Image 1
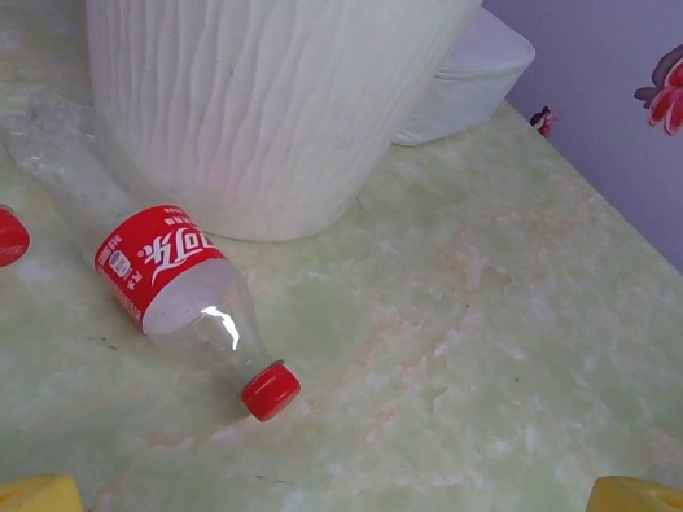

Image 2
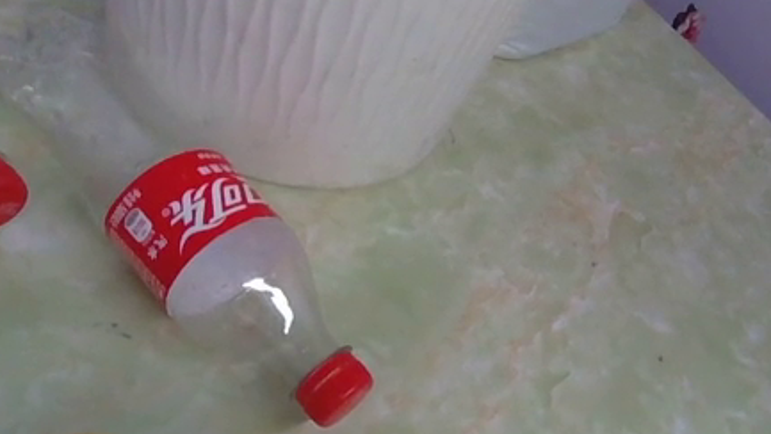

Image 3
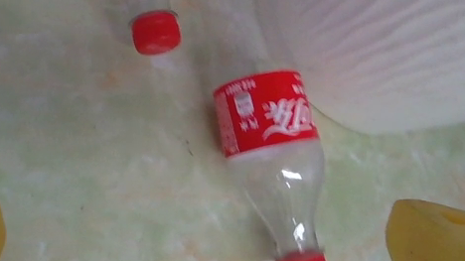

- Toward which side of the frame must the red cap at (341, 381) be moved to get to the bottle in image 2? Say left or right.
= left
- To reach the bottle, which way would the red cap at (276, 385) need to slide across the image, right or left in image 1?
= left
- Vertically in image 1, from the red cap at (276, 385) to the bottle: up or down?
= up
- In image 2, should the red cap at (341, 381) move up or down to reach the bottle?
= up
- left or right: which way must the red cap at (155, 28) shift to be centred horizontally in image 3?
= right
